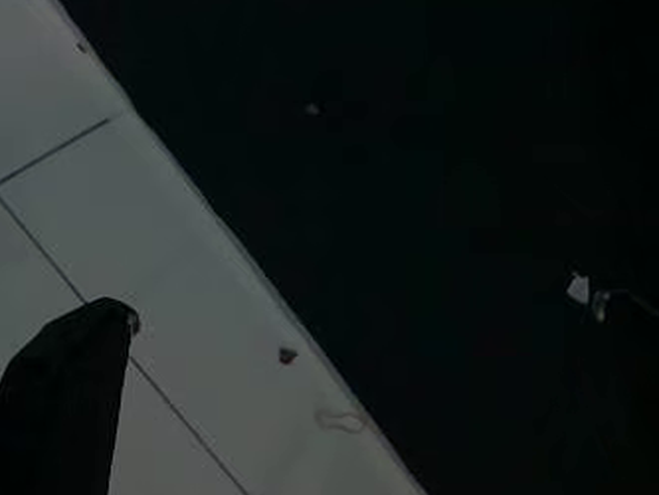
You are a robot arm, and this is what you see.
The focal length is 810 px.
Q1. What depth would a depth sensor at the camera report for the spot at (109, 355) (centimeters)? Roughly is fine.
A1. 10 centimetres.

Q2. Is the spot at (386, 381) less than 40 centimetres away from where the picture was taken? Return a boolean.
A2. False

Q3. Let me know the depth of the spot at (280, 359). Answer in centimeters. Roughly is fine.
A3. 80 centimetres.

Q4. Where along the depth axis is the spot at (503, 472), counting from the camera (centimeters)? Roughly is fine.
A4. 84 centimetres.

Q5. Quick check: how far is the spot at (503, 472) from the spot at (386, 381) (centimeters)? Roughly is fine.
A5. 16 centimetres.

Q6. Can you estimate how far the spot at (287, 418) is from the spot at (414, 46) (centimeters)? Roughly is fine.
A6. 43 centimetres.

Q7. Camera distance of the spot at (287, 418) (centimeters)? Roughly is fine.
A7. 85 centimetres.

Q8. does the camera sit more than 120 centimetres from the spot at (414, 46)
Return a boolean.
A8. False

